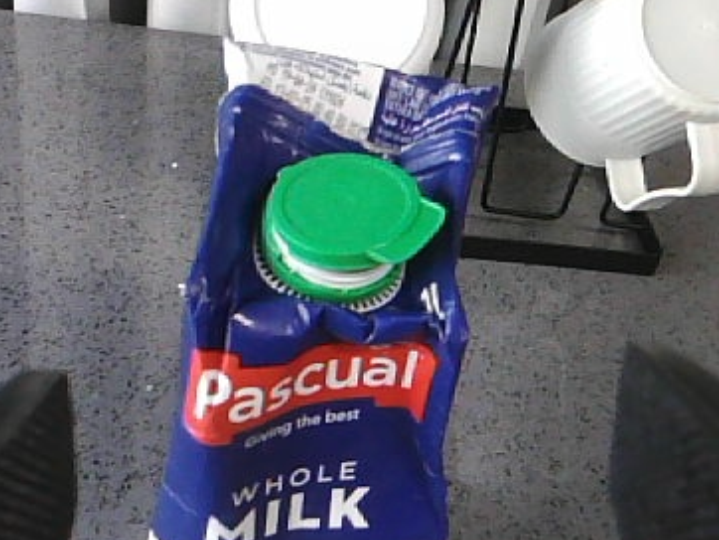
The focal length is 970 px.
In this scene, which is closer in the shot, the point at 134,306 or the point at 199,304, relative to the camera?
the point at 199,304

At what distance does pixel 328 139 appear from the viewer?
20.9 cm

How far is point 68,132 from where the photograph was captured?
51.7 cm

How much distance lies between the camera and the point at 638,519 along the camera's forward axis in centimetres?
10.6

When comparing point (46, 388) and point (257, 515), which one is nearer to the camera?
point (46, 388)

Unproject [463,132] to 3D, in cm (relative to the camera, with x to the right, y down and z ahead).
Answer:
(2.3, -3.0, 20.8)

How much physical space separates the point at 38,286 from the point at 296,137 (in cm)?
26.1

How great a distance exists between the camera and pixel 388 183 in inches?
7.60

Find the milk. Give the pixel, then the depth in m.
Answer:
(320, 417), 0.204 m

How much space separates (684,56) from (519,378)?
0.152m

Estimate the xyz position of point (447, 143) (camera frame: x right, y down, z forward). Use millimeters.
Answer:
(19, -27, 208)

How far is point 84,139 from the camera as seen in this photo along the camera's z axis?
1.682ft

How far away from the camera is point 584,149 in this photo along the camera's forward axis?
45.3 cm

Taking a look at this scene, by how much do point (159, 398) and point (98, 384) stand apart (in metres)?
0.025

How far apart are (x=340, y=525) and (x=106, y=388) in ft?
0.660

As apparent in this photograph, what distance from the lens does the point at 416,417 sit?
208mm

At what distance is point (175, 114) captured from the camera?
0.543 metres

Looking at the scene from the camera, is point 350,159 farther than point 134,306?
No
